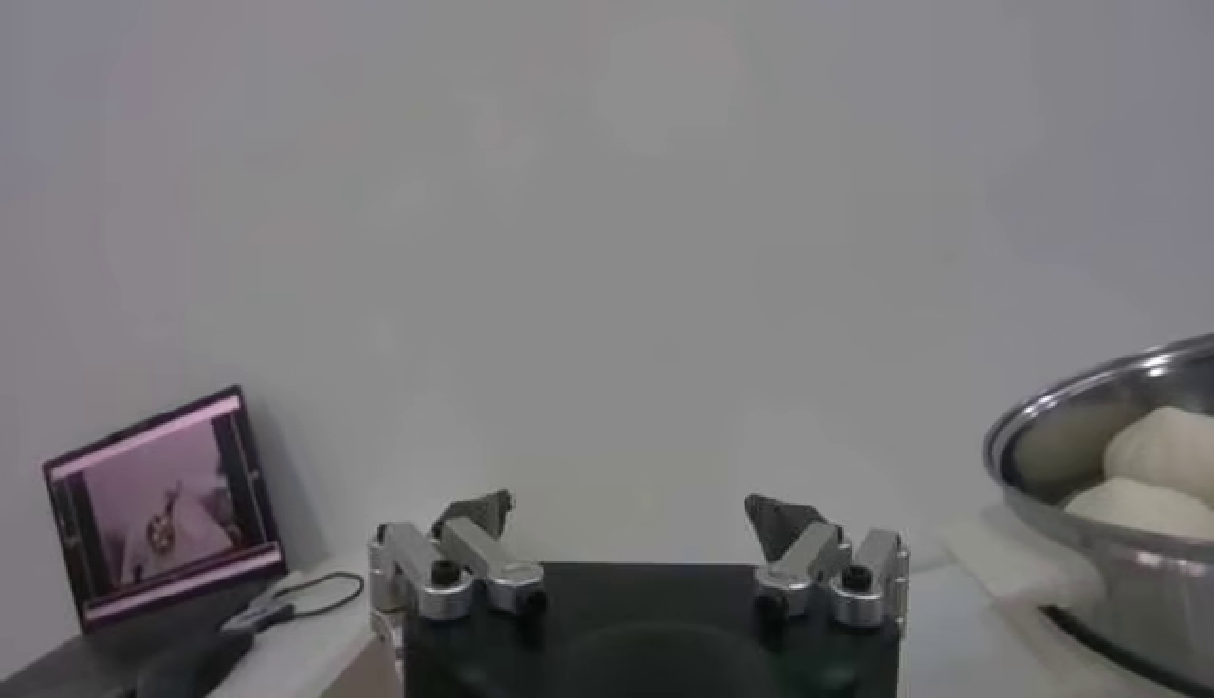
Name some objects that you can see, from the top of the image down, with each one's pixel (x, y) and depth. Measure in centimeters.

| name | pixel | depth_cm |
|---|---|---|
| white bun | [1173, 448] | 37.3 |
| white bun | [1129, 503] | 32.1 |
| black laptop | [165, 524] | 79.9 |
| stainless steel pot | [1158, 604] | 25.7 |

